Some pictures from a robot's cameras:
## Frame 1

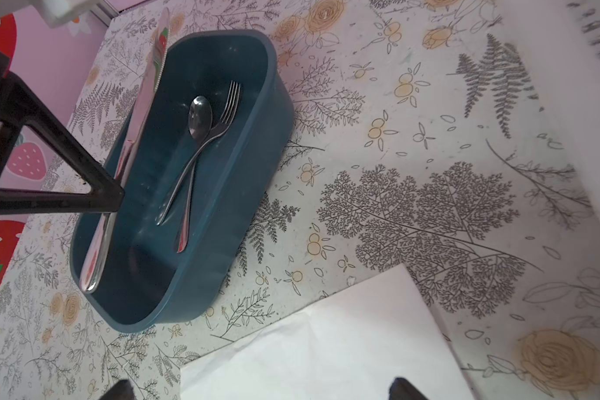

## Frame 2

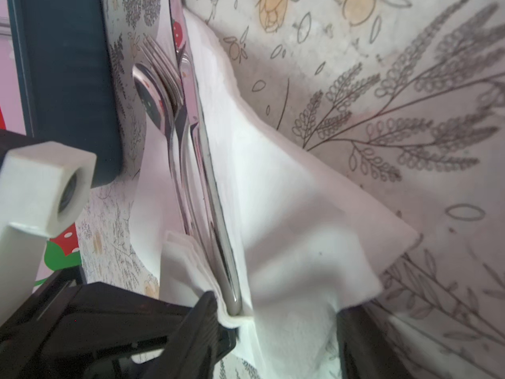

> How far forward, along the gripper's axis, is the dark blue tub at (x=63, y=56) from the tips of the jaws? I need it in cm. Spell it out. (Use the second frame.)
Eighteen centimetres.
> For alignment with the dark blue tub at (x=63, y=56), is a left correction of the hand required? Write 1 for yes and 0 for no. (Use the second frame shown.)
1
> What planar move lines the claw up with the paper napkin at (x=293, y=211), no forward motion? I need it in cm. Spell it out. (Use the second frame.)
Right by one centimetre / up by two centimetres.
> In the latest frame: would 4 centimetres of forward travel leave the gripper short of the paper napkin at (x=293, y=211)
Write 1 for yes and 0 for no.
0
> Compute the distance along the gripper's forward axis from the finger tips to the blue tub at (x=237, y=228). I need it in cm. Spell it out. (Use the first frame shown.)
Fifteen centimetres.
